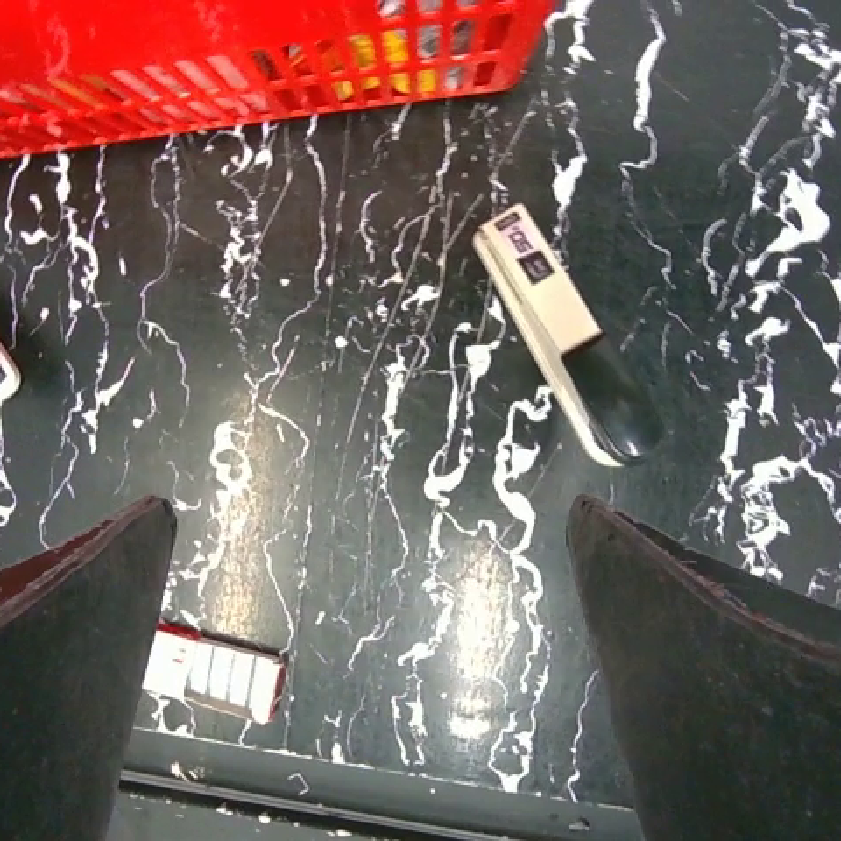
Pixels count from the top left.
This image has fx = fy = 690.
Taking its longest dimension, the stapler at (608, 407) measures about 5.6 in.
